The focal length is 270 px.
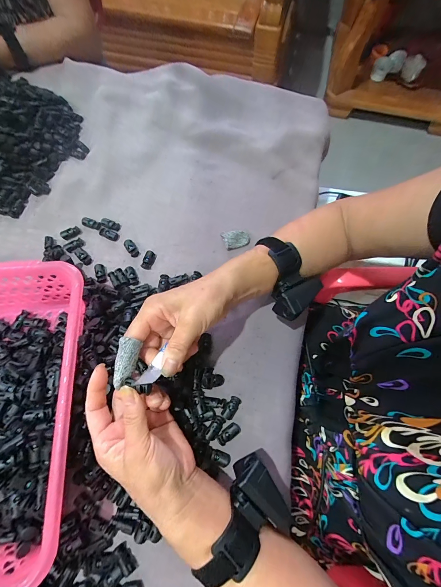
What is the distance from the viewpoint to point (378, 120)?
4.105 ft

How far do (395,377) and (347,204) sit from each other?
21.9 centimetres

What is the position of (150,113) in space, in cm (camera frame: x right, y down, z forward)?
(-12.8, -33.0, 49.7)

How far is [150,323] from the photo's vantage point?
280 millimetres

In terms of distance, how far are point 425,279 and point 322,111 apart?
0.450 m

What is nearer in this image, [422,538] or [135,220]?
[422,538]

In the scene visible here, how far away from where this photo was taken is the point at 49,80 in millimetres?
545

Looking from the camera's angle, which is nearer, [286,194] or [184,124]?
[286,194]

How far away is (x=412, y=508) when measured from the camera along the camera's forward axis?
0.200 metres

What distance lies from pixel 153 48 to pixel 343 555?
171.8 cm

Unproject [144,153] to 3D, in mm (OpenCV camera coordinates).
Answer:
(-132, -245, 475)

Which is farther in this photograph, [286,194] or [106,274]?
[286,194]

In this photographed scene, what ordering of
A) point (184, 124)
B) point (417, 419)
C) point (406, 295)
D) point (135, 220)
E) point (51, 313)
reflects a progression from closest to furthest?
point (417, 419) < point (406, 295) < point (51, 313) < point (135, 220) < point (184, 124)

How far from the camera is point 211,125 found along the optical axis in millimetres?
499

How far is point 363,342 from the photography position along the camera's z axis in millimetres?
277

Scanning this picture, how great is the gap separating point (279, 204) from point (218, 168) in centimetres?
12.5

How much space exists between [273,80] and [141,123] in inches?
39.70

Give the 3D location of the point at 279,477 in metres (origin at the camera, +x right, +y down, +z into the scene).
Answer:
(0.068, 0.213, 0.314)

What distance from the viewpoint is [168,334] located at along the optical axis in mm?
305

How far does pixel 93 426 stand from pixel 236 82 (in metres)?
0.616

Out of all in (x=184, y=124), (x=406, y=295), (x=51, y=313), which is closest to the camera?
(x=406, y=295)

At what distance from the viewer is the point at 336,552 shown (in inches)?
14.34

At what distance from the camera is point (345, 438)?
1.033 ft
